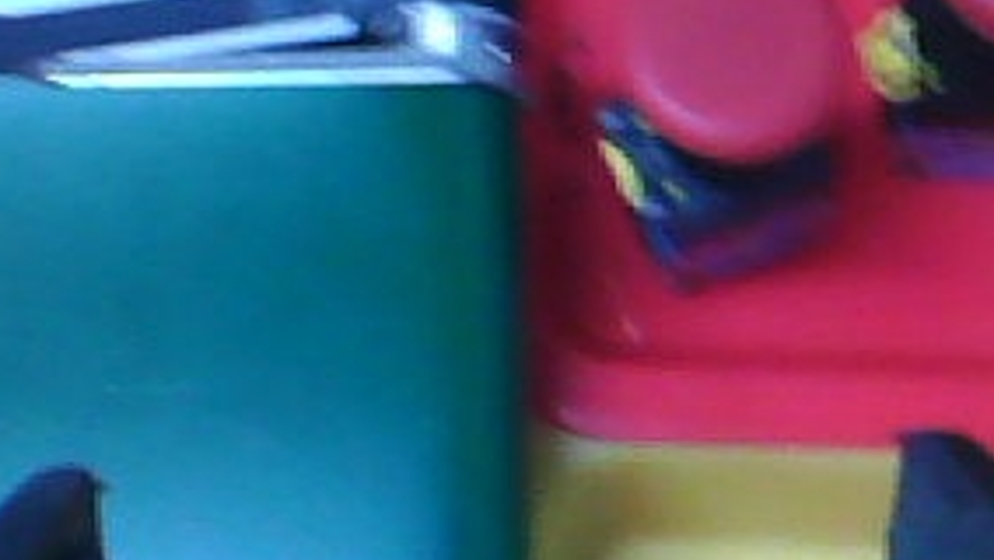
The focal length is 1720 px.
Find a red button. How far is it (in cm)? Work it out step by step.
Position in the image: (729, 47)
Edges: (621, 54), (845, 54)
Size in the image = 845 - 621 = 224 px
Real size ~ 3.6 cm
Depth = focal length * real size / size in the image = 1720 * 3.6 / 224 = 27.6 cm
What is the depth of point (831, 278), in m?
0.344
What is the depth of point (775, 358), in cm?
33.2
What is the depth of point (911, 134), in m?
0.334
